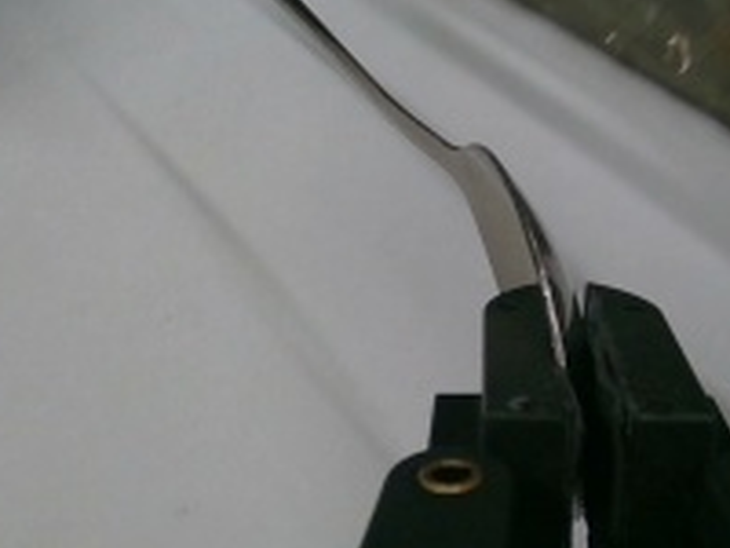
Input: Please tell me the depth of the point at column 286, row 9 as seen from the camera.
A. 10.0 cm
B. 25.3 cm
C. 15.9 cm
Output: B
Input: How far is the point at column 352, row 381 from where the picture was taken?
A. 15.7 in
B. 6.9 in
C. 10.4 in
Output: B
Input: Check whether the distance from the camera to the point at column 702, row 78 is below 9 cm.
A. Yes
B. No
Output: B
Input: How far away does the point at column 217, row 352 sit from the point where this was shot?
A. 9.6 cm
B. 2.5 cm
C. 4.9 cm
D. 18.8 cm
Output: D
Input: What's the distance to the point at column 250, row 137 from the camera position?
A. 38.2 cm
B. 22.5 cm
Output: B
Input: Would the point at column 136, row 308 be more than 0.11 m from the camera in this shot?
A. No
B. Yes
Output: B
